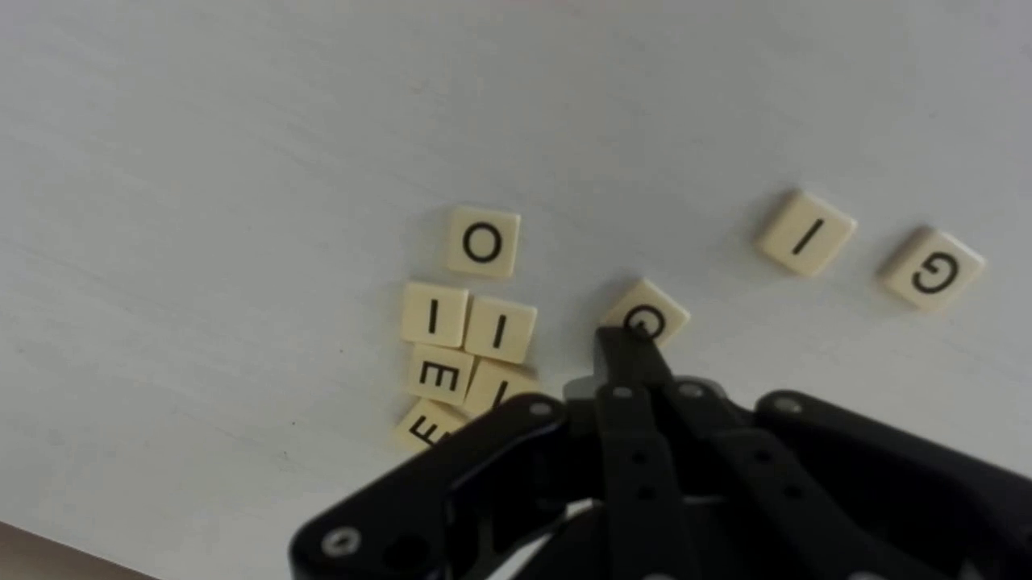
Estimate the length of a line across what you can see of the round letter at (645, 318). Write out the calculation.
Real size ≈ 1.9 cm
Edges: (619, 298), (669, 338)
Size in pixels = √((669 - 619)² + (338 - 298)²) = 64 px
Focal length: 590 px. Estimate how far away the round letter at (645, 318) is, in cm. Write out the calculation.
Distance = focal length · real size / size in pixels = 590 · 1.9 / 64 = 17.5 cm
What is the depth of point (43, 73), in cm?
15.3
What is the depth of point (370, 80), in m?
0.15
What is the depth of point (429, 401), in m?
0.18
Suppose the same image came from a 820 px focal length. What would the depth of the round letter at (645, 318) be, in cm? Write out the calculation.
Distance = focal length · real size / size in pixels = 820 · 1.9 / 64 = 24.3 cm
